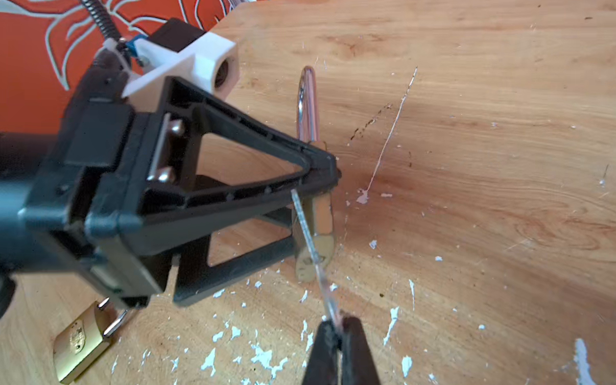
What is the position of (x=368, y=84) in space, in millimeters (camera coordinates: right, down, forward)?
(72, -121, 391)

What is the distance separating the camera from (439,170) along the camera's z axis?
28.1cm

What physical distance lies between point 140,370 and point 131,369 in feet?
0.037

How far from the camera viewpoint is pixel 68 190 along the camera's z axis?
4.64 inches

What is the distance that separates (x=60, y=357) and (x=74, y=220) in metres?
0.274

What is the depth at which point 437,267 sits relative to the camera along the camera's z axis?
0.787 feet

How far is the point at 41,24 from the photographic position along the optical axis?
593mm

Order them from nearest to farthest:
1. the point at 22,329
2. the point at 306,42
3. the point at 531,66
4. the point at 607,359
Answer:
1. the point at 607,359
2. the point at 531,66
3. the point at 22,329
4. the point at 306,42

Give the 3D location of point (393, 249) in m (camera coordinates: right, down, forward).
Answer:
(0.065, 0.038, 0.262)

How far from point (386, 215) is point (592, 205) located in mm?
141

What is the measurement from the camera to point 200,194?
0.128 metres

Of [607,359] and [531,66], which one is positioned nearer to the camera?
[607,359]

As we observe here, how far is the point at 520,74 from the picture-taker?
0.299m

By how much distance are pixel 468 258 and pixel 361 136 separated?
0.157 m

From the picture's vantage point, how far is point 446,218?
255 mm

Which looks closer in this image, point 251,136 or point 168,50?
point 251,136

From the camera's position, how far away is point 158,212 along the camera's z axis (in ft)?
0.406
